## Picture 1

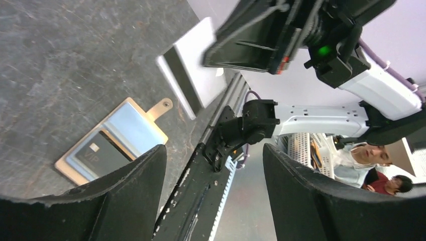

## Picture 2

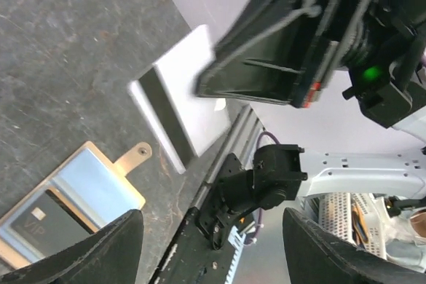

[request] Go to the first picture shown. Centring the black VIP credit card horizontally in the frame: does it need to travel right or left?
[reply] Right
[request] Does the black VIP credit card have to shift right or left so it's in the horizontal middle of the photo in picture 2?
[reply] Right
